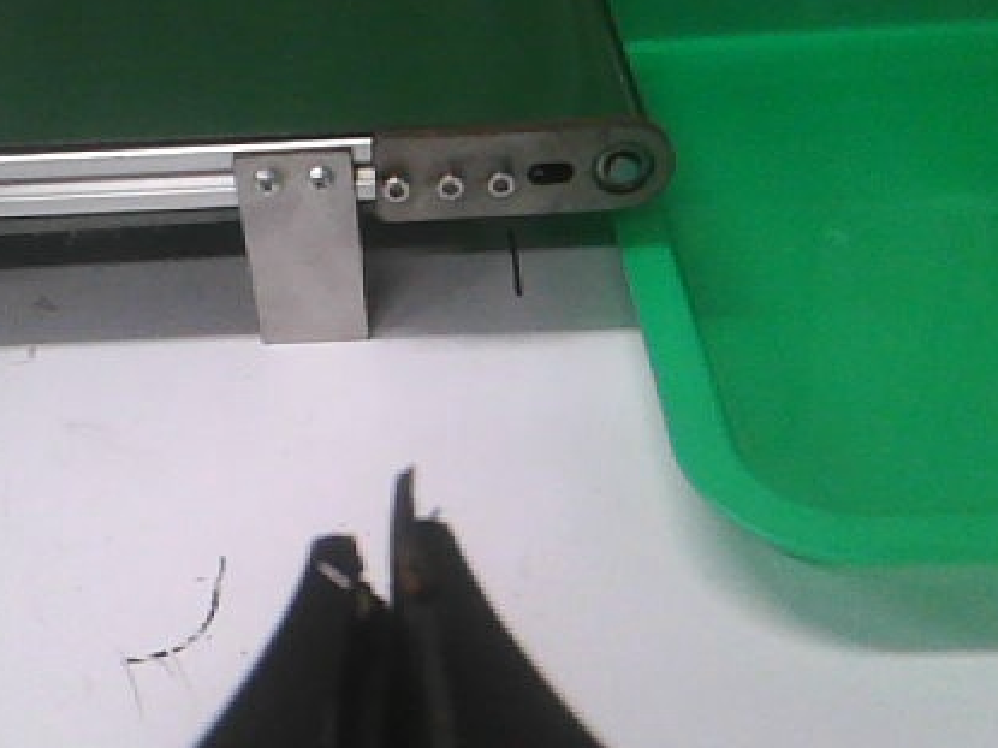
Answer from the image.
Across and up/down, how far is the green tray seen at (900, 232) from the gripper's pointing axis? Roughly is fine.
17 cm to the right, then 5 cm down

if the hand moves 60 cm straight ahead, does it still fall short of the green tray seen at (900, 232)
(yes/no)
no

